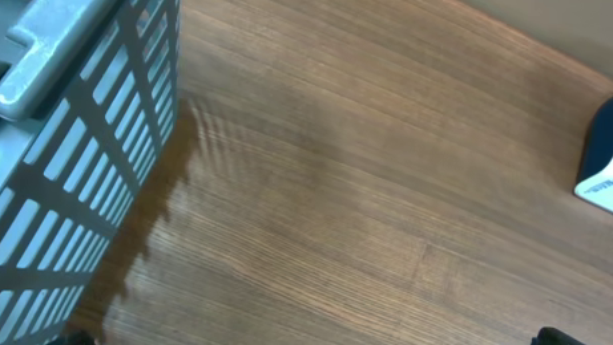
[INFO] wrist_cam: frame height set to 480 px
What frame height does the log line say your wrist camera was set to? 480 px
Which of these is closer to the viewer: the point at (x=573, y=234) or the grey slatted plastic basket at (x=48, y=159)? The grey slatted plastic basket at (x=48, y=159)
Which has more distance from the camera: the point at (x=603, y=56) or the point at (x=41, y=206)? The point at (x=603, y=56)
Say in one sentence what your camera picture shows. A blue-grey slatted plastic basket stands on a brown wood-grain surface, with part of a dark and white object at the right edge.
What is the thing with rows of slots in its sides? A plastic basket
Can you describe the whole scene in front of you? I'm looking down at a brown wood-grain surface that is mostly bare. A blue-grey plastic basket with slatted sides fills the left side and casts a shadow beside it. At the right edge there is part of a dark and white object, and a pale surface shows in the top right corner.
Determine the distance from the grey slatted plastic basket at (x=48, y=159) to the point at (x=41, y=206). 0.025 m
